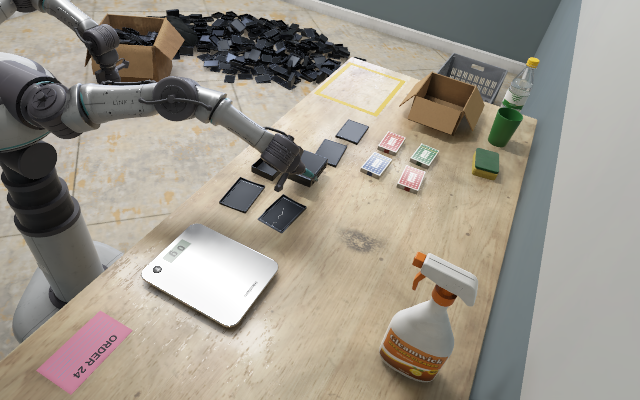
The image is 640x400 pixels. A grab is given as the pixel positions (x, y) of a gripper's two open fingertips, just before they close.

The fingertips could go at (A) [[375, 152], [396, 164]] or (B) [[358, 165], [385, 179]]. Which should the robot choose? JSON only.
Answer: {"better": "B", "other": "slips"}

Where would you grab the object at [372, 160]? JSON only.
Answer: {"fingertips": [[363, 161], [389, 172]]}

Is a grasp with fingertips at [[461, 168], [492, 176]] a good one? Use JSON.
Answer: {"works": false, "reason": "finger_hits_object"}

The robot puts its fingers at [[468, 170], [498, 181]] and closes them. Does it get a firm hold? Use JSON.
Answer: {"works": true}

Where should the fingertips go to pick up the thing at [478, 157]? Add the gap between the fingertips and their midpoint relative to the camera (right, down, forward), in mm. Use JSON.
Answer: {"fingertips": [[470, 160], [498, 176]], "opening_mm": 90, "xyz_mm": [459, -87, 1191]}

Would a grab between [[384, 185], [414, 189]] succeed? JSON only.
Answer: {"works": false, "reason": "finger_hits_object"}

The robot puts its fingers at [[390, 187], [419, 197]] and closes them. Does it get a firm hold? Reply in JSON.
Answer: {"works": false, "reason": "slips"}

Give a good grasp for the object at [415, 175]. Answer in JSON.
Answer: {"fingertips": [[397, 175], [424, 186]]}

